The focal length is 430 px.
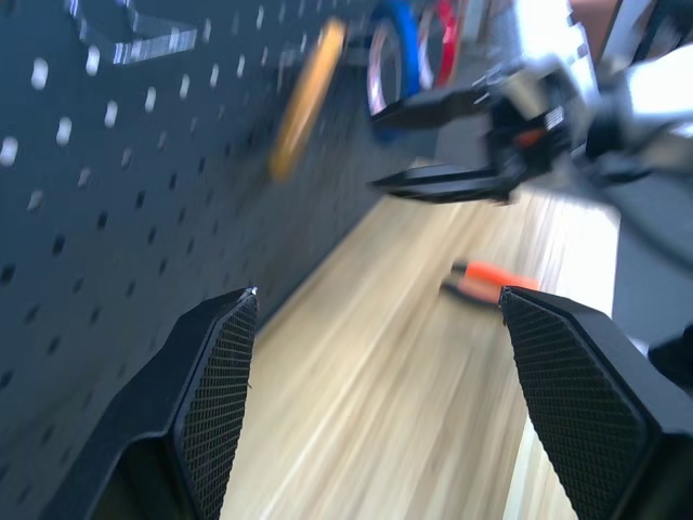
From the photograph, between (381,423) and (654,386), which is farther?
(381,423)

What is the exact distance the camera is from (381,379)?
34.3 cm

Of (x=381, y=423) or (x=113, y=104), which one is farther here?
(x=381, y=423)

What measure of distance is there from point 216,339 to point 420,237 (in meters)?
0.43

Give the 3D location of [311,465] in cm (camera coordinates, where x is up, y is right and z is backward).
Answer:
(-13.9, -2.4, -29.0)

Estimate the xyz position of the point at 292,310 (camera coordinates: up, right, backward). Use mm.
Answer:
(-45, -49, -397)

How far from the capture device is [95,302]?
0.19 metres

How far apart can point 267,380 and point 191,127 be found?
209 mm

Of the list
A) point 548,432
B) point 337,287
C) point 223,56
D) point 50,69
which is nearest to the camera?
point 548,432

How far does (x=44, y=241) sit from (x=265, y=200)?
0.15 m

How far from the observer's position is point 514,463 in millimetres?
294

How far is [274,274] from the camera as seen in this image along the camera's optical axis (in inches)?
14.51

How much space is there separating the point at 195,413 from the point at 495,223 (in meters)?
0.51

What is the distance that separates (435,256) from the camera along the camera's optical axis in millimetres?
468

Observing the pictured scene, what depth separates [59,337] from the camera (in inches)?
7.02

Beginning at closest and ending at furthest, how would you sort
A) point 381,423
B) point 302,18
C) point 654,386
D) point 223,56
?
1. point 654,386
2. point 223,56
3. point 302,18
4. point 381,423

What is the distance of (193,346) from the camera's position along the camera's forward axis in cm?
7.2

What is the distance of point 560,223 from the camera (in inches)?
20.73

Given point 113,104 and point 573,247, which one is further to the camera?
point 573,247

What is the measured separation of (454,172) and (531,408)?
0.718 feet

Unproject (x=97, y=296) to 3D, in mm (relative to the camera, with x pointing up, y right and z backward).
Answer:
(-15, -110, -188)

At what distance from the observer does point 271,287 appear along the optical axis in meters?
0.37
